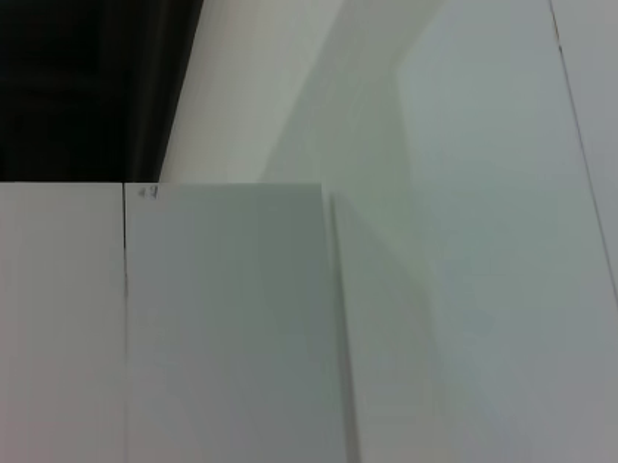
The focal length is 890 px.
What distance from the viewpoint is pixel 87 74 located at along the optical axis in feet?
13.212

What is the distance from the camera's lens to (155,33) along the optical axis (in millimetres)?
3191

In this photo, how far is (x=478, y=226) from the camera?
3.394ft

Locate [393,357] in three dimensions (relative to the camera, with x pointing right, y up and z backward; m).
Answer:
(0.122, -0.184, -1.290)

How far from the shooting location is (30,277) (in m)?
1.520

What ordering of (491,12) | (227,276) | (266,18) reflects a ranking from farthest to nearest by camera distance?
(266,18) → (227,276) → (491,12)

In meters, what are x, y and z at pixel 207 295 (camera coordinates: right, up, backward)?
(-0.174, -0.110, -1.547)

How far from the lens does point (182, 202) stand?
1.611 metres

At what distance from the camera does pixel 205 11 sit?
2889mm

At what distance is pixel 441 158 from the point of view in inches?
44.66

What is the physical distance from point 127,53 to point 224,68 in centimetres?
143.1

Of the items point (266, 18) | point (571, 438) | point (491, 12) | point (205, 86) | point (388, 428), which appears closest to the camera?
point (571, 438)

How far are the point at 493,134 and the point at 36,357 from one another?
0.852m

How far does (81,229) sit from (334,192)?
436 mm

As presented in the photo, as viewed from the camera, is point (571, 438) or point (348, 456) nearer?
point (571, 438)

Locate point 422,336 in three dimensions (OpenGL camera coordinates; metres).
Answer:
(0.152, -0.142, -1.190)

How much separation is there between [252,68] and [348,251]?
86.8 centimetres

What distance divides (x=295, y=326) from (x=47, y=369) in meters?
0.401

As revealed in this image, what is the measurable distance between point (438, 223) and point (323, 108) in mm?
585

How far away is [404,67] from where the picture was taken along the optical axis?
1269 millimetres

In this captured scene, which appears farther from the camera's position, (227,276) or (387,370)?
(227,276)

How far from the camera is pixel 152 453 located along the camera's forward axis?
1430 millimetres
